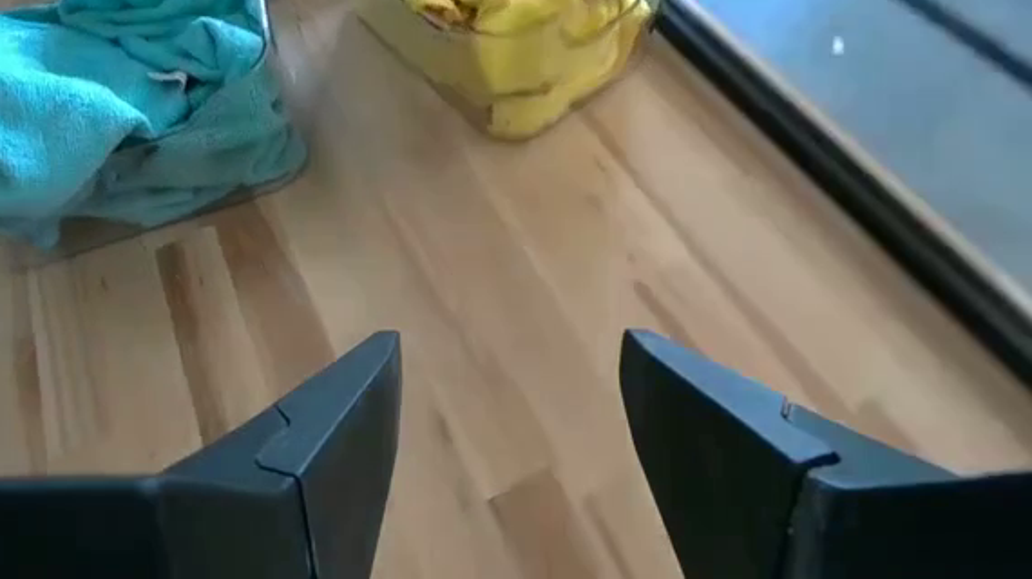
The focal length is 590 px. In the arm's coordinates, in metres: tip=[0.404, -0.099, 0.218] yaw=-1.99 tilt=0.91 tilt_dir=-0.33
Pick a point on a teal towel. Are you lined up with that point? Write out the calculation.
Teal towel: at (87, 105)
Spot straight below the gripper: (535, 517)
Error right in the image ~ -0.231 m
Error up in the image ~ 0.192 m
Image right, in the arm's axes = (cos(yaw), sin(yaw)) = (cos(-1.99), sin(-1.99)) = (-0.407, -0.913)
Image up, in the arm's axes = (-sin(yaw), cos(yaw)) = (0.913, -0.407)
Move = error right * image right + error up * image up = -0.231 * (-0.407, -0.913) + 0.192 * (0.913, -0.407) = (0.269, 0.133) m
Goal = tip + move = (0.404, -0.099) + (0.269, 0.133) = (0.673, 0.034) m
Distance to move = sqrt(0.269**2 + 0.133**2) = 0.300 m
Lined up (within 0.02 m)? 0.300 >= 0.02, so no
